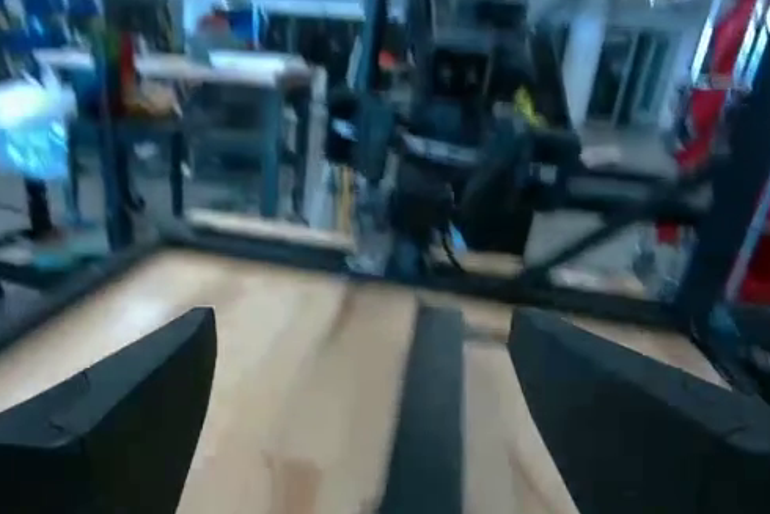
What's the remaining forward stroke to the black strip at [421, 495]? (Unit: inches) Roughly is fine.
Around 7 in forward.
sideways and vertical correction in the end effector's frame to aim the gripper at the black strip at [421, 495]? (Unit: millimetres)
Go 63 mm to the right and 243 mm down.
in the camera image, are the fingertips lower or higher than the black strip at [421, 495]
The fingertips are higher in the camera image.
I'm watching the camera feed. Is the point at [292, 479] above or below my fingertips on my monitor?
The point at [292, 479] appears below the fingertips in the image.
